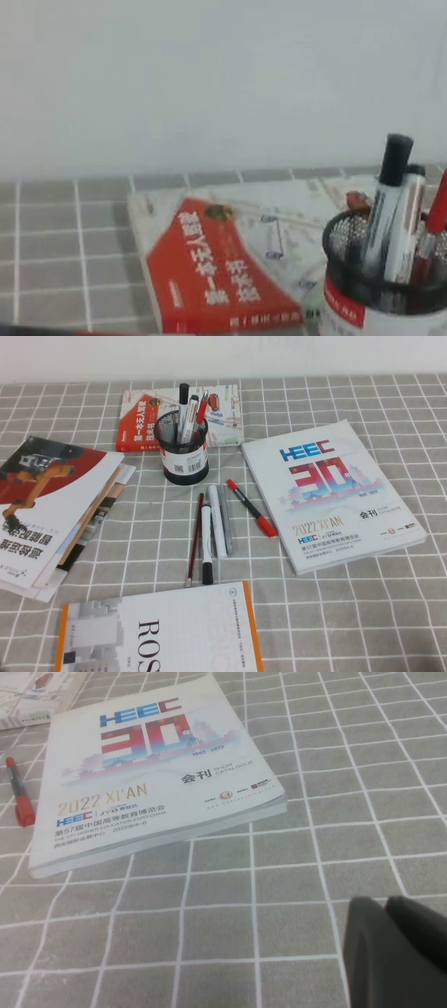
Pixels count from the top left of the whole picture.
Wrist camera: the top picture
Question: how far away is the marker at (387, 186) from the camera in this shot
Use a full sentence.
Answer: The distance from the camera to the marker at (387, 186) is 544 mm.

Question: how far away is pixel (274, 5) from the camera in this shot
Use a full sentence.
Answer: The distance from the camera to pixel (274, 5) is 737 mm.

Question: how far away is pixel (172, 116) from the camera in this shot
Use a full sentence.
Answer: The distance from the camera to pixel (172, 116) is 778 mm.

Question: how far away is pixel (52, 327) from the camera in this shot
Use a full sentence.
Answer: The distance from the camera to pixel (52, 327) is 608 mm.

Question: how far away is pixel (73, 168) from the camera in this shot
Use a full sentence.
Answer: The distance from the camera to pixel (73, 168) is 790 mm.

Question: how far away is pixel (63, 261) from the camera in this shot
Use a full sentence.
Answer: The distance from the camera to pixel (63, 261) is 678 mm.

